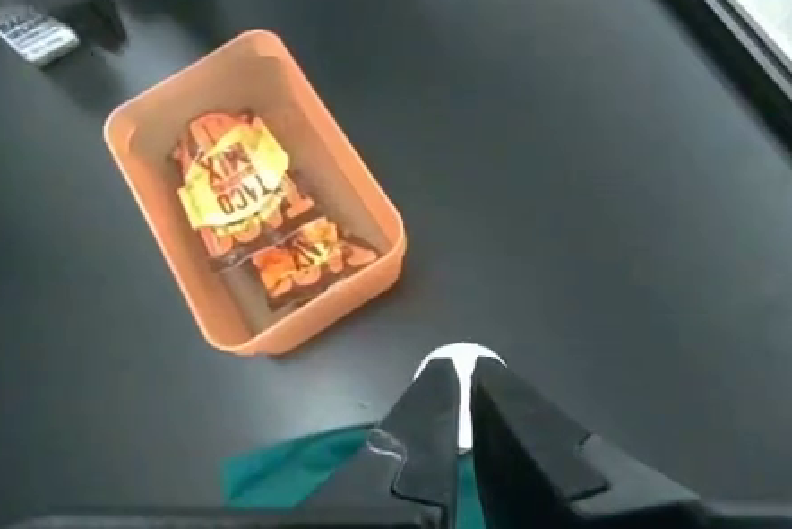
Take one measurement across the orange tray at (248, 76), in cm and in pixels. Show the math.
Actual size ≈ 19.1 cm
Edges: (183, 71), (329, 323)
Size in pixels = √((329 - 183)² + (323 - 71)²) = 291 px
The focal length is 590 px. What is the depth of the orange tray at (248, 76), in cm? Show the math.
Distance from the camera = focal length × actual size / size in pixels = 590 × 19.1 / 291 = 38.7 cm
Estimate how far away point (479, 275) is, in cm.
38.3
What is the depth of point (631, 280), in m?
0.373
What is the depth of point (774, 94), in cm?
39.0
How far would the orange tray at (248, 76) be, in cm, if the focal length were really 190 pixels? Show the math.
Distance from the camera = focal length × actual size / size in pixels = 190 × 19.1 / 291 = 12.5 cm
